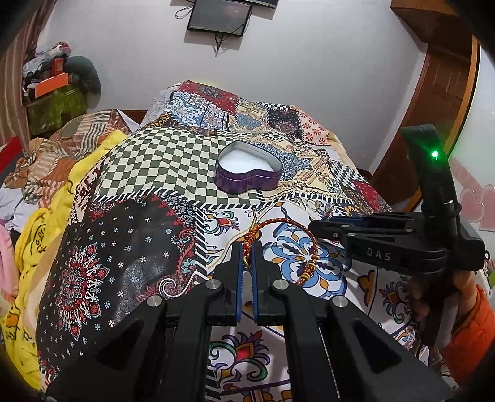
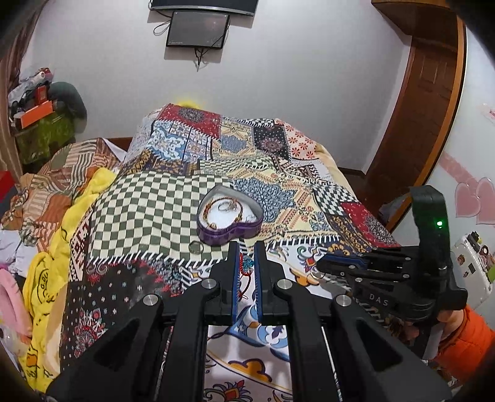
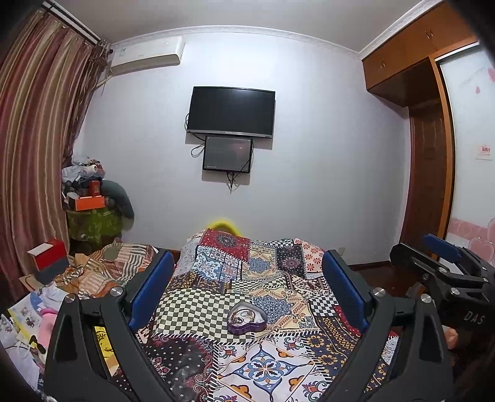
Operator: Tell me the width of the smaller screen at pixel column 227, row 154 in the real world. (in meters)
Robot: 0.389 meters
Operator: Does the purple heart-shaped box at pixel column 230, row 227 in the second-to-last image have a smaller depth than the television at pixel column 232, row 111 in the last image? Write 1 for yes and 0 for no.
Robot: 1
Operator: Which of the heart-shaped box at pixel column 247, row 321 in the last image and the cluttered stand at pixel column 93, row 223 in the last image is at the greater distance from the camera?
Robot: the cluttered stand
